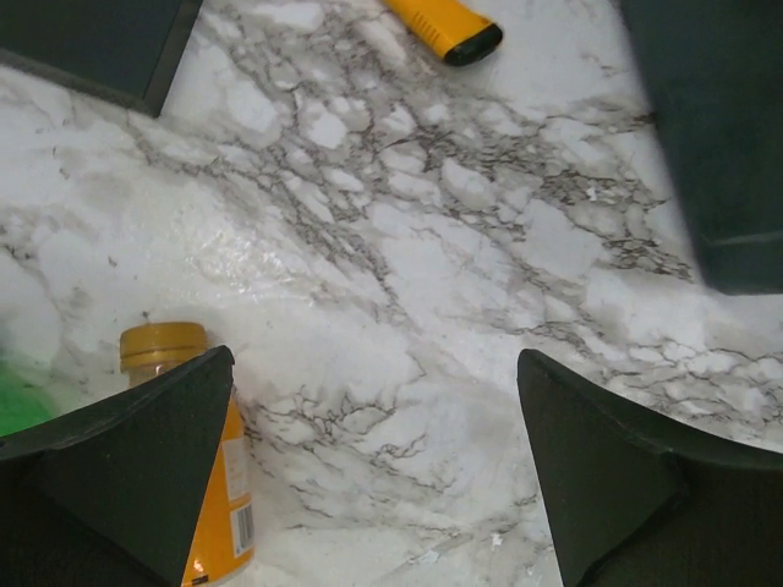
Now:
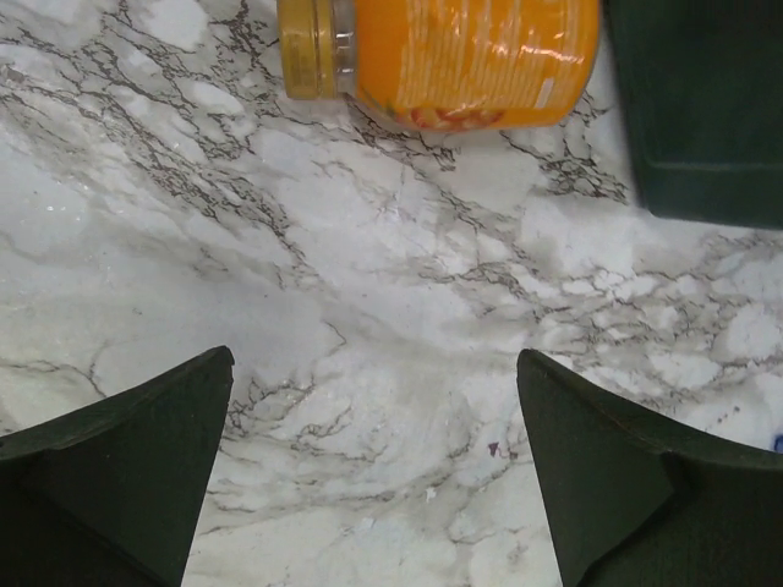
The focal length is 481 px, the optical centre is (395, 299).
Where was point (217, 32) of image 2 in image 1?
[352, 138]
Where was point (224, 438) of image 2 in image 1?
[317, 442]
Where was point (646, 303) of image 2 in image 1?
[725, 381]
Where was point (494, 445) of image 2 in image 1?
hidden
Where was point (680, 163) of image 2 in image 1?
[734, 238]
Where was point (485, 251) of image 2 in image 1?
[552, 311]
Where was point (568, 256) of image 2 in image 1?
[634, 324]
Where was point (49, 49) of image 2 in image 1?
[248, 148]
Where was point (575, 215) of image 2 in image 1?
[639, 288]
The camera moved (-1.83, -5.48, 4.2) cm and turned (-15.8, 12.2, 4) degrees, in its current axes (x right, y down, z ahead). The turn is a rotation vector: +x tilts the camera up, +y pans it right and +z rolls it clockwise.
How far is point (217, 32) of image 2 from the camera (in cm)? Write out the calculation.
Same point in image 1: (352, 138)
Lens distortion: small
With the camera's turn undone = (352, 138) rotated by (15.8, -12.2, -4) degrees = (210, -35)
Disparity in y = -35 - 32 = -67 px
Pixels from centre = -35 - 299 = -334 px
Depth = (focal length × move down - pixels from centre × move ahead) / disparity = (481 × (-5.48) - (-334) × 4.2) / (-67) = (-2635.88 - (-1402.8)) / (-67) = -1233.08 / (-67) = 18.4 cm
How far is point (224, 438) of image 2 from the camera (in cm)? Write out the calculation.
Same point in image 1: (317, 442)
Lens distortion: small
With the camera's turn undone = (317, 442) rotated by (15.8, -12.2, -4) degrees = (218, 318)
Disparity in y = 318 - 438 = -120 px
Pixels from centre = 318 - 299 = 19 px
Depth = (focal length × move down - pixels from centre × move ahead) / disparity = (481 × (-5.48) - 19 × 4.2) / (-120) = (-2635.88 - 79.8) / (-120) = -2715.68 / (-120) = 22.6 cm
